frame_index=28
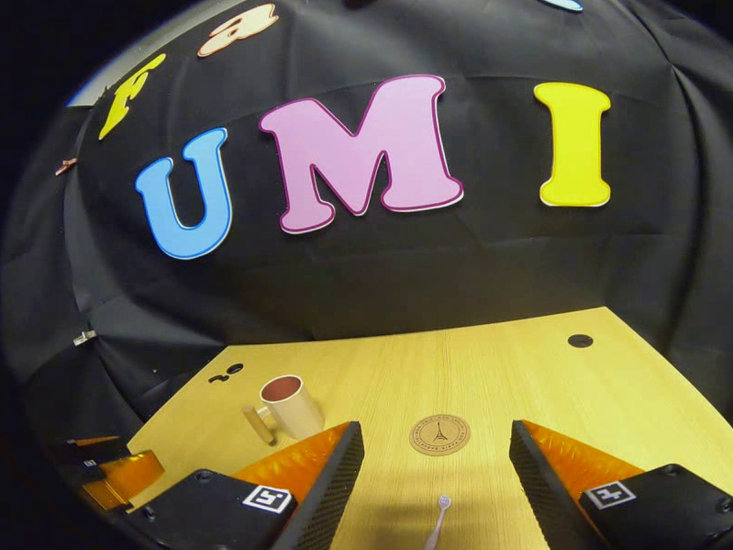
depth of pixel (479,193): 49.4 cm.
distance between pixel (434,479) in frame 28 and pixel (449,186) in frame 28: 52.3 cm.
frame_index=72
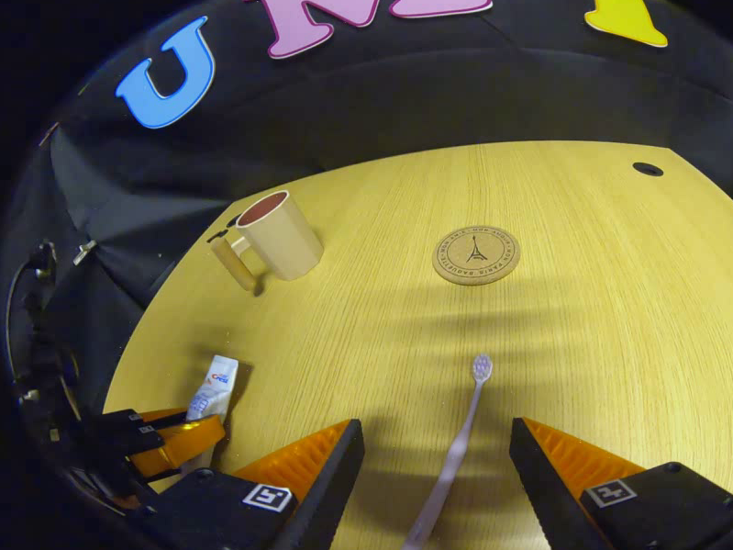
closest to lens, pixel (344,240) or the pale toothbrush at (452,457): The pale toothbrush at (452,457).
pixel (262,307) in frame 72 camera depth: 35.7 cm.
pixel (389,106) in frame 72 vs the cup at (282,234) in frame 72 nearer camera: The cup at (282,234) in frame 72.
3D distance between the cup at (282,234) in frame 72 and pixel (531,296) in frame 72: 27.8 cm.
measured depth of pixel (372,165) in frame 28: 50.7 cm.
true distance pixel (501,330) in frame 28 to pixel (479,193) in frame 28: 33.4 cm.
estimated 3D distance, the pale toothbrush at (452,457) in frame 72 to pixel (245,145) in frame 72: 72.5 cm.
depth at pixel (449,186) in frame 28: 49.9 cm.
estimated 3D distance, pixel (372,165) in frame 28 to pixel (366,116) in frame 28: 11.1 cm.
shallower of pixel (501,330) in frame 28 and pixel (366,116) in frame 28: Pixel (366,116) in frame 28.
